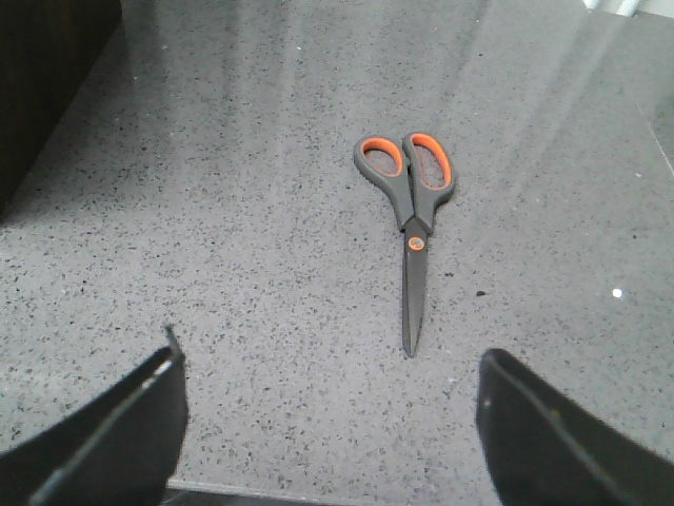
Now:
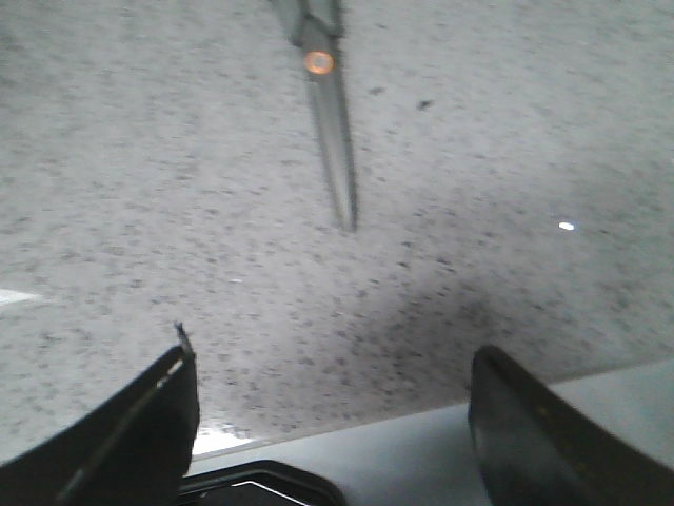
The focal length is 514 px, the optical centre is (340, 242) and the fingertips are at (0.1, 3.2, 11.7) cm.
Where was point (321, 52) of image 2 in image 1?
[419, 238]
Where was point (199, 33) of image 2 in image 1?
[339, 205]
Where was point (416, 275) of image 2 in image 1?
[454, 405]
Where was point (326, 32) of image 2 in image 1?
[425, 229]
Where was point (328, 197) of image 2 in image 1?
[399, 328]
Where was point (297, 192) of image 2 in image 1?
[377, 317]
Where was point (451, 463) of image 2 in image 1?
out of view
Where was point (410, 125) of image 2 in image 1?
[467, 303]
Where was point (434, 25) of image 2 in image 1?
[495, 251]
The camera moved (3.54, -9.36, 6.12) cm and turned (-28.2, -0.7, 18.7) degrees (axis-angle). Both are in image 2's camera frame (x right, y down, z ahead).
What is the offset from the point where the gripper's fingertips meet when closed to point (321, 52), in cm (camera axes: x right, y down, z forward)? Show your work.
Match in image 1: (419, 238)
Lens distortion: small
Corrected for the turn = (419, 238) rotated by (28.2, 0.7, -18.7) degrees = (386, -67)
Shift in y = -67 - 52 = -119 px
Pixels from centre = -67 - 242 = -309 px
Depth = (focal length · move down - pixels from centre · move ahead) / shift = (514 · (-9.36) - (-309) · 6.12) / (-119) = (-4811.04 - (-1891.08)) / (-119) = -2919.96 / (-119) = 24.5 cm
Right of the camera = (x - centre x) · depth / focal length = (321 - 340) · 24.5 / 514 = -0.9 cm
Down from the camera = (y - centre y) · depth / focal length = (52 - 242) · 24.5 / 514 = -9.1 cm
From the fingertips = (right, down, depth) - fingertips = (-0.9, -9.1, 24.5) - (0.1, 3.2, 11.7) = (-1.0, -12.3, 12.8) cm
Between the fingers? no
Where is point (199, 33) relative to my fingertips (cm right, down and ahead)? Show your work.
Match in image 1: (339, 205)
Lens distortion: small
Corrected for the turn = (339, 205) rotated by (28.2, 0.7, -18.7) degrees = (285, -76)
Shift in y = -76 - 33 = -109 px
Pixels from centre = -76 - 242 = -318 px
Depth = (focal length · move down - pixels from centre · move ahead) / shift = (514 · (-9.36) - (-318) · 6.12) / (-109) = (-4811.04 - (-1946.16)) / (-109) = -2864.88 / (-109) = 26.3 cm
Right of the camera ≈ -7.1 cm
Down from the camera ≈ -10.5 cm
From the fingertips = (right, down, depth) - fingertips = (-7.1, -10.5, 26.3) - (0.1, 3.2, 11.7) = (-7.2, -13.7, 14.6) cm
Between the fingers? no
